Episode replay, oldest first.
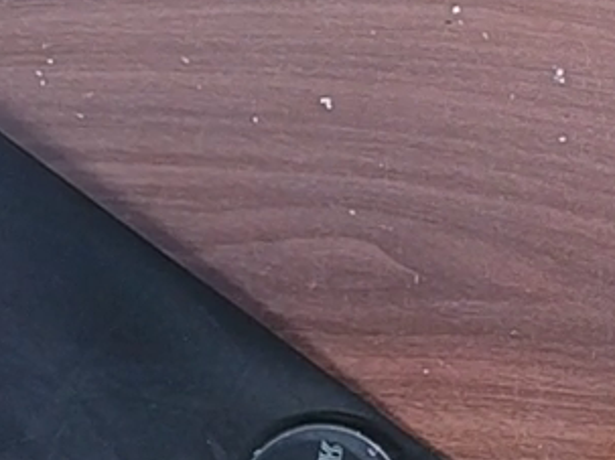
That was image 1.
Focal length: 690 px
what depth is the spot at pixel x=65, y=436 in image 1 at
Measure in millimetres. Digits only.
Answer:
241
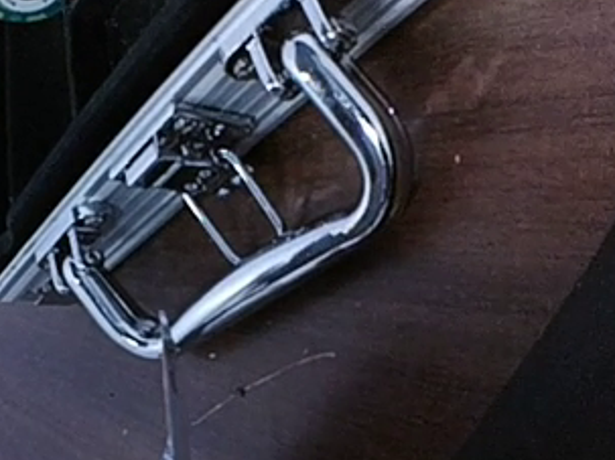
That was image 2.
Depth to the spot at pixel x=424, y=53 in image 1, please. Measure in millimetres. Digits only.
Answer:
312
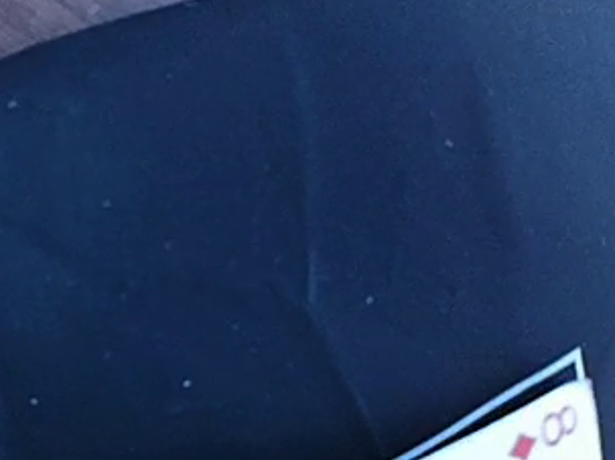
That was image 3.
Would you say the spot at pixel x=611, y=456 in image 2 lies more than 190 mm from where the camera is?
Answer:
no
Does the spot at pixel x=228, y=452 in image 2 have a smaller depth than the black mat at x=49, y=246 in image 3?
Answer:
no
